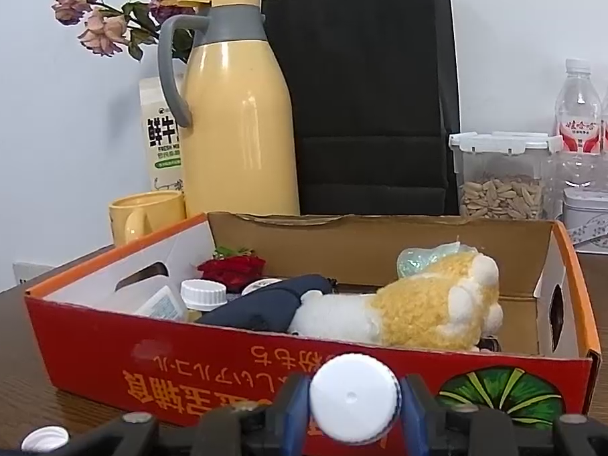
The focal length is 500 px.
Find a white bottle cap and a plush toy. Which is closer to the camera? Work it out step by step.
White bottle cap: pixel (352, 390), depth ≈ 13.2 cm
Plush toy: pixel (445, 305), depth ≈ 24.3 cm
Comparison: 13.2 < 24.3
Closer to the camera: white bottle cap
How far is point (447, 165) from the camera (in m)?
0.589
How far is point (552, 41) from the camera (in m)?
0.585
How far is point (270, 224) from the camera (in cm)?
45.9
